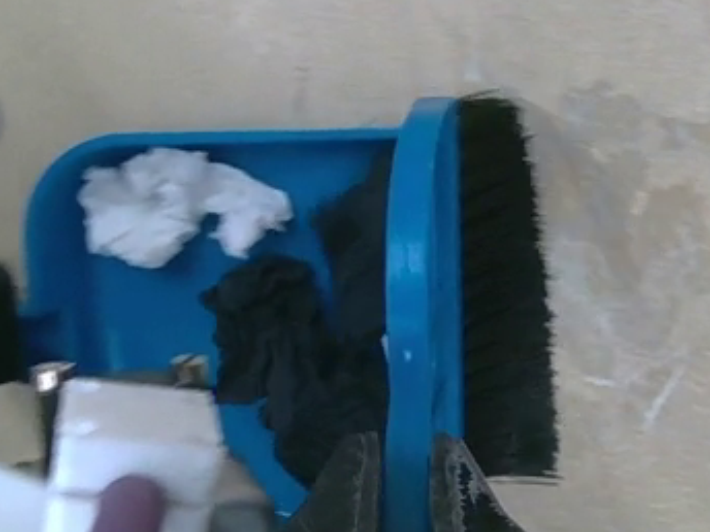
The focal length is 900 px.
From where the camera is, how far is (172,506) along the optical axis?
103mm

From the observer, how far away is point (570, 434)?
0.231 m

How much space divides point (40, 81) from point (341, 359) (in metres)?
0.112

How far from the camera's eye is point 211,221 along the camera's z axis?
0.244 metres

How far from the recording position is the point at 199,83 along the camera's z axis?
239 mm

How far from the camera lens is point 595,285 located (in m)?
0.221

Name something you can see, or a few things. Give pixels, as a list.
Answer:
- brush [424,279]

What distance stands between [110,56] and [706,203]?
15.6 cm

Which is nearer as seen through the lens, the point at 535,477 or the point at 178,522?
the point at 178,522

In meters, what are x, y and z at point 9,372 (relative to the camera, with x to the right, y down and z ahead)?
(-0.063, 0.020, 0.168)

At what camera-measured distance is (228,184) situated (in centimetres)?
23.7

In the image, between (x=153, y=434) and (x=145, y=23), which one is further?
(x=145, y=23)

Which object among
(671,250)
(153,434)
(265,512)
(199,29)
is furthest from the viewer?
(199,29)

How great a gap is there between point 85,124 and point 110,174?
1.9 cm

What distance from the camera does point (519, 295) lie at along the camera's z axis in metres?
0.220

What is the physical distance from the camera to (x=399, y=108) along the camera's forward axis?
0.739 ft

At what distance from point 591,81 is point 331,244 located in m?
0.074

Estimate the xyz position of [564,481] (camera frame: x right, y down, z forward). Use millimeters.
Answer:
(57, 58, 235)
